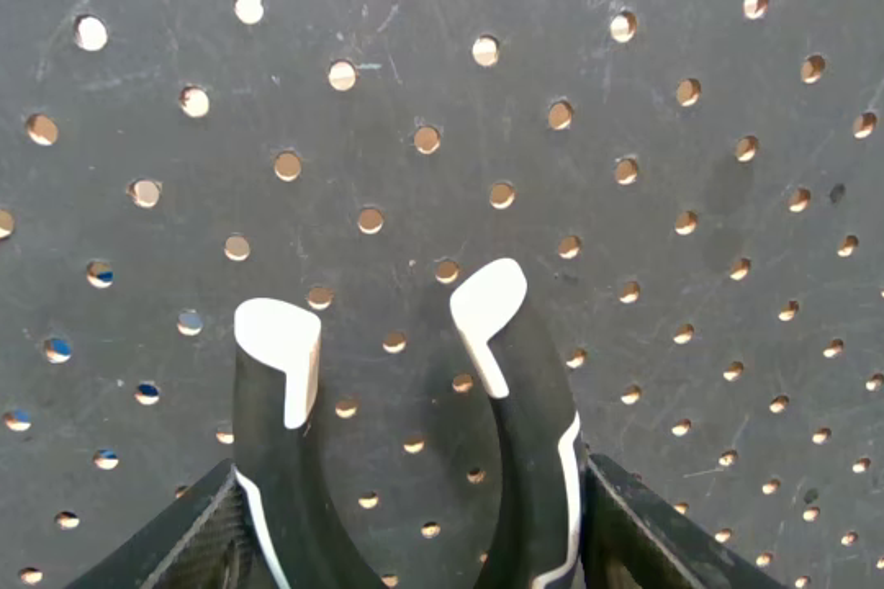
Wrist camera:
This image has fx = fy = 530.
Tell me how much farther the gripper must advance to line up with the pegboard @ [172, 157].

around 2cm

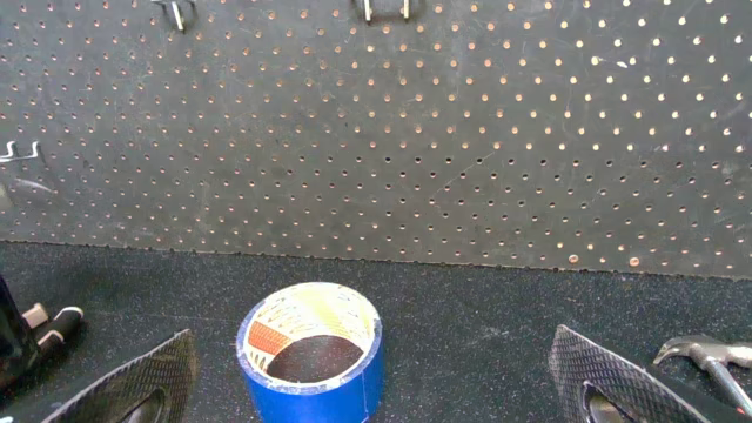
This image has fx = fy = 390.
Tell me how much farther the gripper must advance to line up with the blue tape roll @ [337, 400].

around 6cm

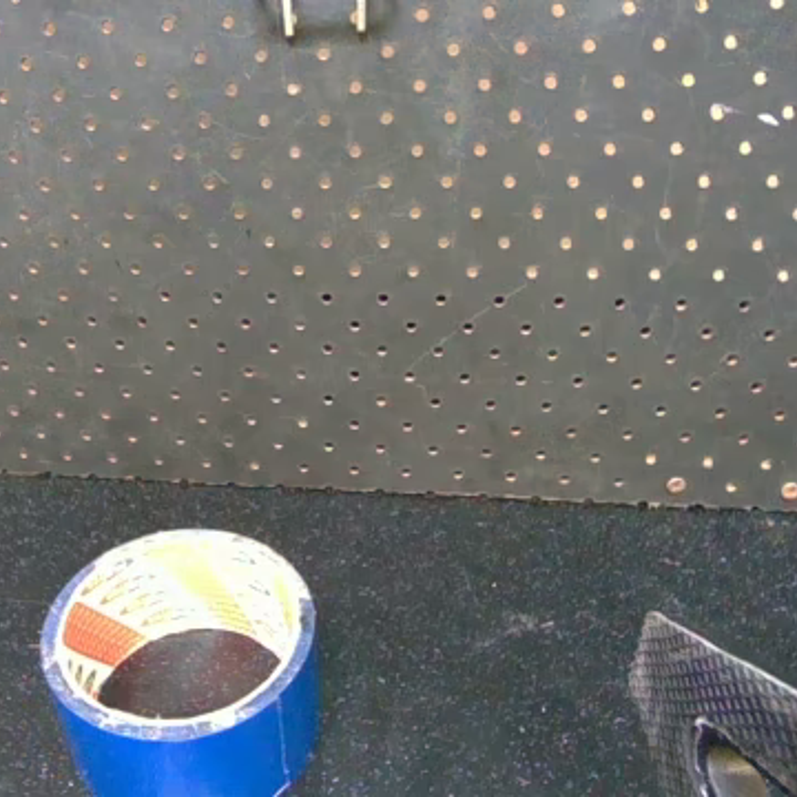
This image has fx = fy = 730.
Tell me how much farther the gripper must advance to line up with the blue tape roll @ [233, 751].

around 7cm

